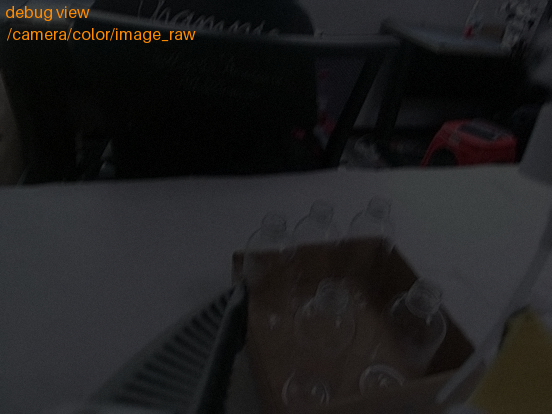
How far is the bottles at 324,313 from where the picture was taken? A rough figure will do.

23 cm

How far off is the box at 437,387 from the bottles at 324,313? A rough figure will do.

10 cm

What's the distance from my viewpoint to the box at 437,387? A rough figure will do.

26 cm

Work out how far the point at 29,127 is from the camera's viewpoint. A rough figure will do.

139 cm

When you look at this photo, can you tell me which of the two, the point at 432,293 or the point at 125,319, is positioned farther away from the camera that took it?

the point at 125,319

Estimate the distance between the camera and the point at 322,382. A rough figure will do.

28 cm

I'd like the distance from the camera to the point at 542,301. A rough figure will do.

39 cm

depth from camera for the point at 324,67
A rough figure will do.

64 cm

